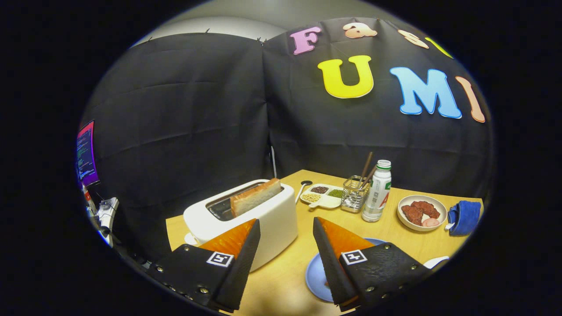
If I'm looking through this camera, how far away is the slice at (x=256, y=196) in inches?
~8.8 in
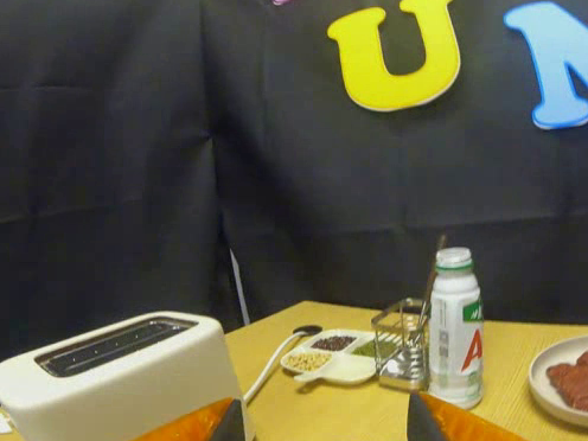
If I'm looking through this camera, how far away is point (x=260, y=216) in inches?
~42.5 in
